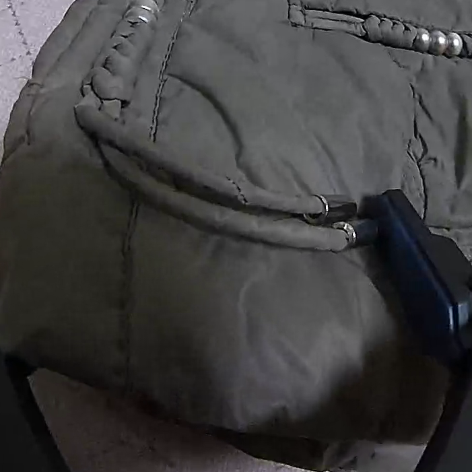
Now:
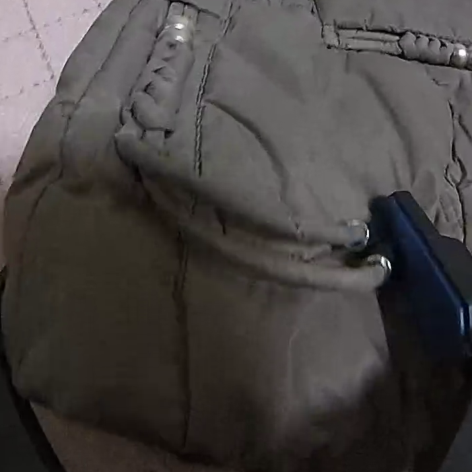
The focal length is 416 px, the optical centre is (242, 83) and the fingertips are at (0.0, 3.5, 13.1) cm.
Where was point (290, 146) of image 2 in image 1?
[248, 116]
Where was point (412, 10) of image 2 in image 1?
out of view
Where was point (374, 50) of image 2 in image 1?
[338, 30]
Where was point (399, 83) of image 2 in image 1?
[362, 63]
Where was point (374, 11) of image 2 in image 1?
out of view
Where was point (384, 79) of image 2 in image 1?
[347, 57]
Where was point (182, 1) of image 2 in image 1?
out of view
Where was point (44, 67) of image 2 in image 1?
[20, 43]
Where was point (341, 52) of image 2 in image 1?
[307, 30]
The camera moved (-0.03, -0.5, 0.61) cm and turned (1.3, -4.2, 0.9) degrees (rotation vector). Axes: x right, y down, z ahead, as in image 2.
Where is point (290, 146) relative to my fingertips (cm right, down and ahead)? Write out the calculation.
Same point in image 1: (248, 116)
Lens distortion: small
Without the rotation = (248, 116) rotated by (-1.3, 4.2, -0.9) degrees = (279, 125)
Shift in y = 125 - 146 = -21 px
Pixels from centre = 125 - 83 = 42 px
Depth = (focal length · move down - pixels from centre · move ahead) / shift = (416 · (-0.5) - 42 · 0.61) / (-21) = (-208 - 25.62) / (-21) = -233.62 / (-21) = 11.1 cm
Right of the camera = (x - centre x) · depth / focal length = (290 - 242) · 11.1 / 416 = 1.3 cm
Down from the camera = (y - centre y) · depth / focal length = (146 - 83) · 11.1 / 416 = 1.7 cm
Offset = (right, down, depth) - fingertips = (1.3, 1.7, 11.1) - (0.0, 3.5, 13.1) = (1.3, -1.8, -2.0) cm
Is that point where the fingertips would close? no
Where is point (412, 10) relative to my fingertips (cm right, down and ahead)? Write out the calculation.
Same point in image 1: out of view, so can't triangulate
Depth ≈ 17.4 cm
Right of the camera ≈ 7.6 cm
Down from the camera ≈ -3.3 cm
Offset = (right, down, depth) - fingertips = (7.6, -3.3, 17.4) - (0.0, 3.5, 13.1) = (7.6, -6.8, 4.3) cm
Is that point where the fingertips would close? no
